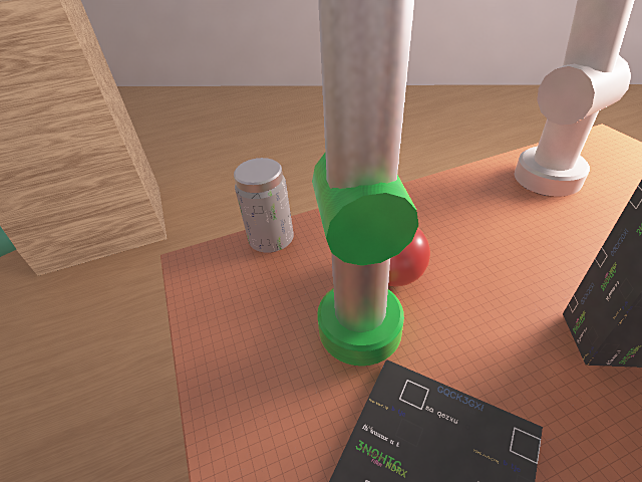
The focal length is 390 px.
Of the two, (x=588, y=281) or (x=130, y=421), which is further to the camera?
(x=130, y=421)

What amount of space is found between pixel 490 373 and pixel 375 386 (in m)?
0.115

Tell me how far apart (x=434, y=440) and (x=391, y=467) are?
44 millimetres

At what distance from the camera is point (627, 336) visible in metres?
0.345

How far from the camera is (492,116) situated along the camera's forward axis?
2174 millimetres

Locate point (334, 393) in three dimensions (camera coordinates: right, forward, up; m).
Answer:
(0.013, 0.377, -0.147)

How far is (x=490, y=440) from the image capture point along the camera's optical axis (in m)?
0.328

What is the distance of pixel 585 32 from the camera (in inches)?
18.00

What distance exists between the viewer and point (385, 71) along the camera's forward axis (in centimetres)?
21.7

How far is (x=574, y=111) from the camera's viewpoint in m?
0.493

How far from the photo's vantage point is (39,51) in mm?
1059

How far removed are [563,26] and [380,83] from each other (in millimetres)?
2664

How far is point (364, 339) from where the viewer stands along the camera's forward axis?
0.378 m

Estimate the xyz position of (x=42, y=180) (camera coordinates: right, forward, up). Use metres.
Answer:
(-0.903, 1.265, 0.197)

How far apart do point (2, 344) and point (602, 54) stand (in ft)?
5.456

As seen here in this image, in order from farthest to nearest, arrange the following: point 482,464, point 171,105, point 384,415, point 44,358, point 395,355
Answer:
point 171,105 → point 44,358 → point 395,355 → point 384,415 → point 482,464

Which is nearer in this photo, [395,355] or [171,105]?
[395,355]
